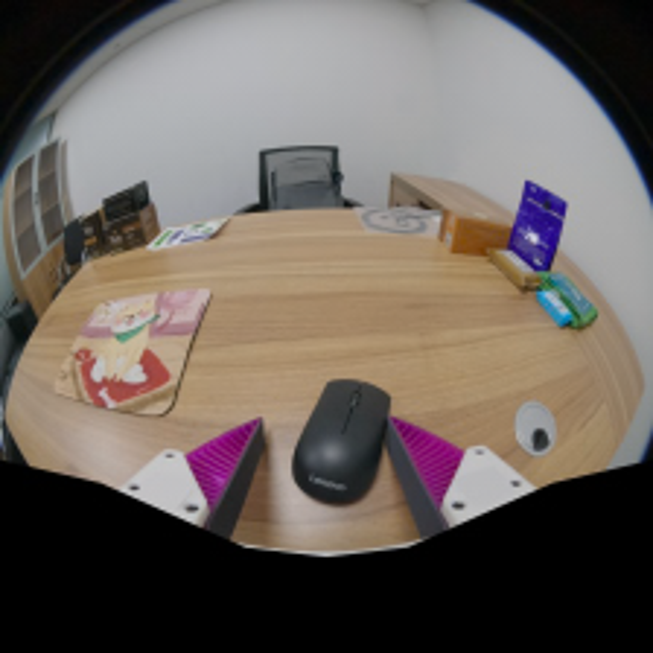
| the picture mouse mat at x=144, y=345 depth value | 25.9 cm |
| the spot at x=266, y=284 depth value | 35.2 cm |
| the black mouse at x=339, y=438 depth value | 16.0 cm |
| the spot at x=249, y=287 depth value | 34.8 cm |
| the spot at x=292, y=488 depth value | 16.1 cm |
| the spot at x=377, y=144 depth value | 132.8 cm |
